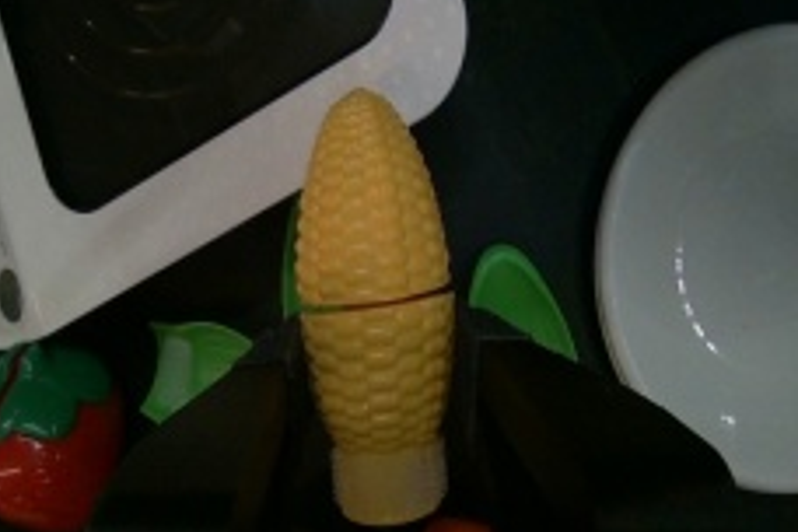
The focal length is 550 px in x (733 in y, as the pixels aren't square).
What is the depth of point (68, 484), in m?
0.17
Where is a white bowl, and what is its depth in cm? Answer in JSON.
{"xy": [698, 257], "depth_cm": 17.4}
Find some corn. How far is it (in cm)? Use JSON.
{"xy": [372, 264], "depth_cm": 11.6}
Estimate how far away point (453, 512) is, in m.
0.19
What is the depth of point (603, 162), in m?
0.18
